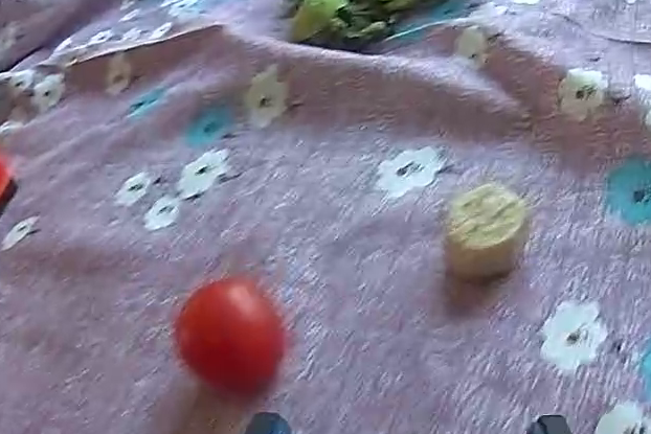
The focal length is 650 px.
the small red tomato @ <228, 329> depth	17.2 cm.
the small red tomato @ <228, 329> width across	3.4 cm.
